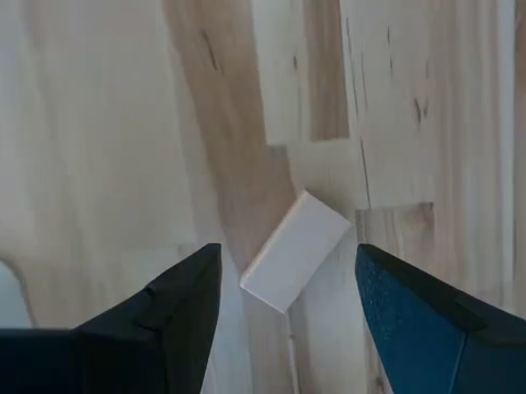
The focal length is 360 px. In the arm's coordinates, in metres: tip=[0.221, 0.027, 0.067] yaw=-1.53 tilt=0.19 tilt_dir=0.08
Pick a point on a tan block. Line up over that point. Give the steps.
Tan block: at (295, 251)
Spot straight below the gripper: (283, 212)
Error right in the picture ≈ 0.006 m
Error up in the picture ≈ -0.019 m
Picture right, in the arm's axes = (cos(yaw), sin(yaw)) = (cos(-1.53), sin(-1.53)) = (0.041, -0.999)
Picture up, in the arm's axes = (-sin(yaw), cos(yaw)) = (0.999, 0.041)
Move = error right × picture right + error up × picture up = 0.006 × (0.041, -0.999) + (-0.019) × (0.999, 0.041) = (-0.019, -0.007) m
Target = tip + move = (0.221, 0.027) + (-0.019, -0.007) = (0.202, 0.020) m
Distance to move = √((-0.019)² + (-0.007)²) = 0.02025 m
Lined up to begin with (within 0.02 m)? 0.02025 ≥ 0.02, so no
